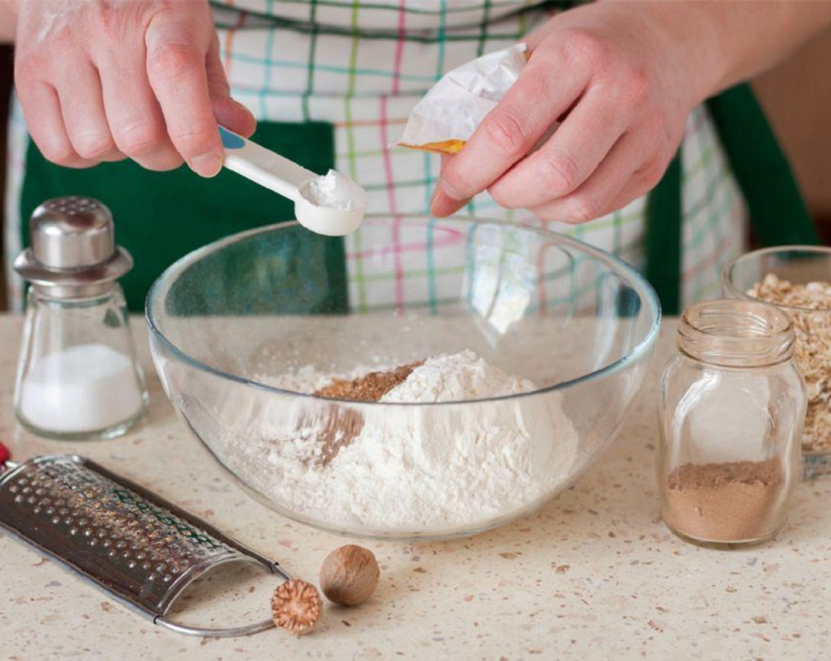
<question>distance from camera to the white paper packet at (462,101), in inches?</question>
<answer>30.4 in</answer>
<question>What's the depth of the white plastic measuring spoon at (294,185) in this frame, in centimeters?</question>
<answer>74.6 cm</answer>
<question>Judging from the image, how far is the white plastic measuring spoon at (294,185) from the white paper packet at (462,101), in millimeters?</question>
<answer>83 mm</answer>
